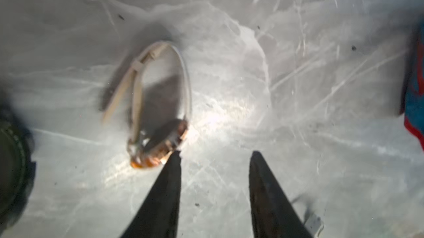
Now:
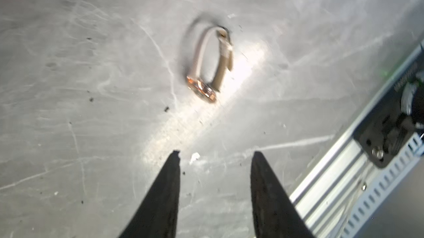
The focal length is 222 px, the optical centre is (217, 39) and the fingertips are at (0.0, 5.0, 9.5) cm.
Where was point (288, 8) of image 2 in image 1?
[365, 199]
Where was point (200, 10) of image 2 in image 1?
[302, 190]
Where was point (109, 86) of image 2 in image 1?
out of view
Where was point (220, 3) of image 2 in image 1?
[320, 186]
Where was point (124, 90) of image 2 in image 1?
out of view
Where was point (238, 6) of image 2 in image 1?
[331, 192]
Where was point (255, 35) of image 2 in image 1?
[333, 219]
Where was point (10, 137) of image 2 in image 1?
out of view
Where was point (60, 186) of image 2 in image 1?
out of view
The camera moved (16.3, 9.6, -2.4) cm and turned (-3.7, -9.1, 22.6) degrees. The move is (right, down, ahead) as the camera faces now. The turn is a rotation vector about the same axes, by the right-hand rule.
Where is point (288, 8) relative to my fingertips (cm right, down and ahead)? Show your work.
In image 1: (365, 199)
Lens distortion: small
Without the rotation = (365, 199) rotated by (3.7, 9.1, -22.6) degrees = (471, 118)
Shift in x = 471 - 288 = 183 px
Pixels from centre = 471 - 217 = 254 px
Depth = (focal length × move right - pixels from centre × move ahead) / shift = (222 × 16.3 - 254 × (-2.4)) / 183 = (3618.6 - (-609.6)) / 183 = 4228.2 / 183 = 23.1 cm
Right of the camera ≈ 7.4 cm
Down from the camera ≈ -3.0 cm
From the fingertips = (right, down, depth) - fingertips = (7.4, -3.0, 23.1) - (0.0, 5.0, 9.5) = (7.4, -8.0, 13.6) cm
Between the fingers? no
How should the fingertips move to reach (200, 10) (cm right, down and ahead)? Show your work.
In image 1: (302, 190)
Lens distortion: small
Without the rotation = (302, 190) rotated by (3.7, 9.1, -22.6) degrees = (394, 130)
Shift in x = 394 - 200 = 194 px
Pixels from centre = 394 - 217 = 177 px
Depth = (focal length × move right - pixels from centre × move ahead) / shift = (222 × 16.3 - 177 × (-2.4)) / 194 = (3618.6 - (-424.8)) / 194 = 4043.4 / 194 = 20.8 cm
Right of the camera = (x - centre x) × depth / focal length = (200 - 217) × 20.8 / 222 = -1.6 cm
Down from the camera = (y - centre y) × depth / focal length = (10 - 39) × 20.8 / 222 = -2.7 cm
From the fingertips = (right, down, depth) - fingertips = (-1.6, -2.7, 20.8) - (0.0, 5.0, 9.5) = (-1.6, -7.7, 11.3) cm
Between the fingers? no
